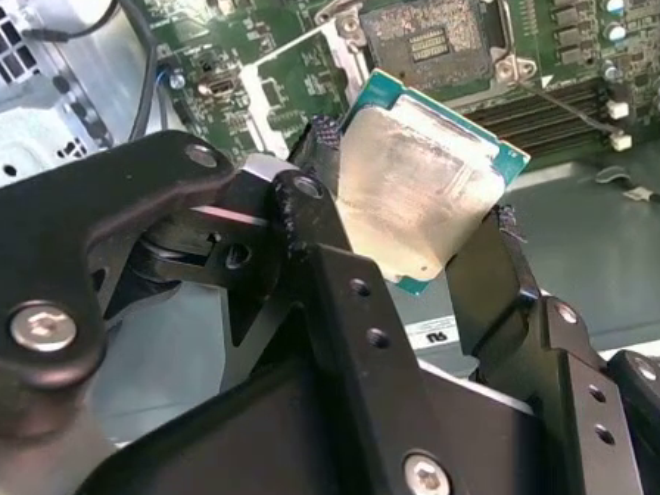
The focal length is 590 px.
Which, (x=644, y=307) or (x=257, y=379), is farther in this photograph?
(x=644, y=307)

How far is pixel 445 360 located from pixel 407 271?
0.11 meters

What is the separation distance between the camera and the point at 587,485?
0.237 feet

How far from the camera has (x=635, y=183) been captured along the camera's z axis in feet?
0.98

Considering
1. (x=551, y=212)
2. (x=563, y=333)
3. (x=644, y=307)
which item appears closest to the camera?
(x=563, y=333)

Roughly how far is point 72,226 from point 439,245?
0.10 m

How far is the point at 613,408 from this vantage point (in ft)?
0.30

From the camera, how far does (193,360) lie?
31.0cm

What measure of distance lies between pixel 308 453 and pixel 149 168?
52mm

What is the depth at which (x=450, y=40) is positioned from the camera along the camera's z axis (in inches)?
11.44

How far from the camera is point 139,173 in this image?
0.304ft

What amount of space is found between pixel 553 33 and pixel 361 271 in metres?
0.25

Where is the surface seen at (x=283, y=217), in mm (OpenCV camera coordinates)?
(-8, -5, 103)

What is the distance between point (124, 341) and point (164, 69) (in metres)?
0.16

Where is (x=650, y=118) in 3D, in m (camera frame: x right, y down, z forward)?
(0.178, -0.071, 0.310)

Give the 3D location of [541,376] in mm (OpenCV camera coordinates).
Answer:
(36, 22, 99)

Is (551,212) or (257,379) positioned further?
(551,212)

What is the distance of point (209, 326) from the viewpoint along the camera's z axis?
329 millimetres

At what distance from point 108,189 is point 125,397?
0.24 m

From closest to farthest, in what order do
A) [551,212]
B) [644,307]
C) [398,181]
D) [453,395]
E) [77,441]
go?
[77,441] < [453,395] < [398,181] < [644,307] < [551,212]

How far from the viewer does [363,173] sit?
142mm

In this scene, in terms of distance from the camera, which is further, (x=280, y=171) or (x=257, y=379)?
(x=280, y=171)

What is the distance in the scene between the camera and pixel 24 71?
312mm
